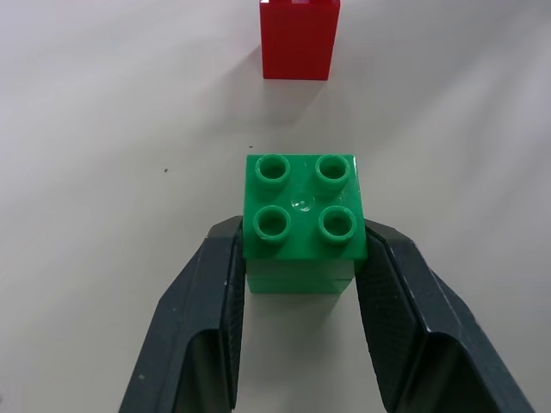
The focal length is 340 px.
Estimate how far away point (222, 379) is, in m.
0.067
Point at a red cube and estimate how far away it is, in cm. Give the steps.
Pixel: (297, 27)
Edge pixels: (262, 40), (333, 40)
Apparent span = 333 - 262 = 71 px
Real span ≈ 3.2 cm
Depth = focal length * real span / apparent span = 340 * 3.2 / 71 = 15.3 cm
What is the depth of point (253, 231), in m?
0.085
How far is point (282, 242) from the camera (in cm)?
8.3
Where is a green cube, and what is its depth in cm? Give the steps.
Pixel: (305, 247)
Edge pixels: (243, 223), (362, 223)
Apparent span = 362 - 243 = 119 px
Real span ≈ 3.0 cm
Depth = focal length * real span / apparent span = 340 * 3.0 / 119 = 8.6 cm
